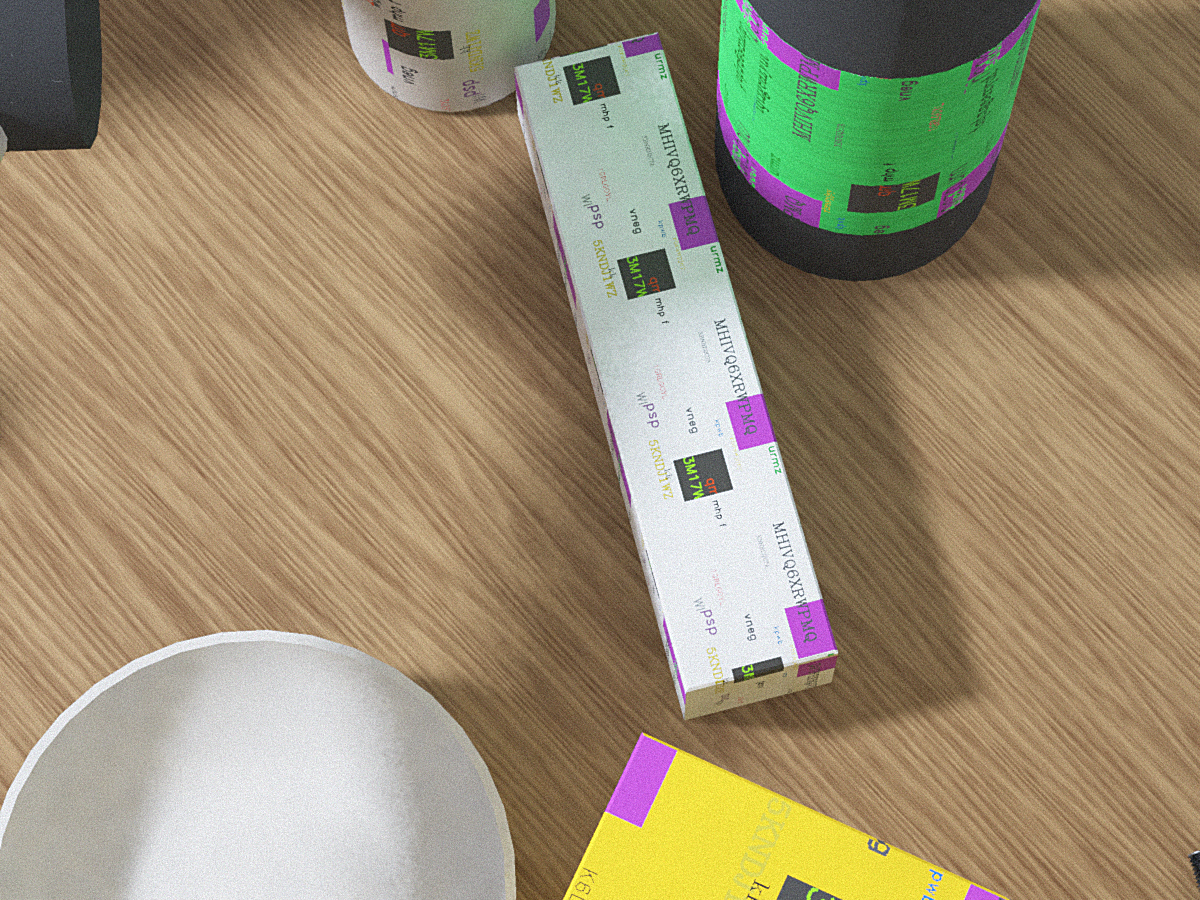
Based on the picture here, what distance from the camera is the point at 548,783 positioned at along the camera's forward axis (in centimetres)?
98.0

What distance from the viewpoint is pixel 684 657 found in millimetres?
951

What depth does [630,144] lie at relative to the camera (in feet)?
3.276

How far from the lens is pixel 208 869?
969 mm

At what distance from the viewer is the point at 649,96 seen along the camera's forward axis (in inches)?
39.49

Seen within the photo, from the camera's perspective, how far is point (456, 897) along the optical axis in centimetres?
95.5

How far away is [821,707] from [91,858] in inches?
8.62

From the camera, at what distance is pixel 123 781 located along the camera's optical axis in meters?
0.969

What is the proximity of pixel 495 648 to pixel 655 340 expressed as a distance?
10.4cm

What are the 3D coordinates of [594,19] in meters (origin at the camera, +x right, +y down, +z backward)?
(-0.002, -0.137, -1.053)

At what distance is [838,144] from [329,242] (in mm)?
186

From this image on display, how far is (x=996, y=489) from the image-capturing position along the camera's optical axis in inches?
39.56

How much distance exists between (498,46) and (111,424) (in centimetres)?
16.5

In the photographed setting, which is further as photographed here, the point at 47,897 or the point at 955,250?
the point at 955,250

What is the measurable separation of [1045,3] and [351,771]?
0.329 m

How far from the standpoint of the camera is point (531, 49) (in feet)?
3.361

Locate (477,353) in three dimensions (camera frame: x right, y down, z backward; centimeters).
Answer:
(-3.8, -3.0, -102.0)

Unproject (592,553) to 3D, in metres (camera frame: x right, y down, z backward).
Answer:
(-0.002, 0.031, -1.000)

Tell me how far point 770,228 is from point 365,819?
0.710 feet
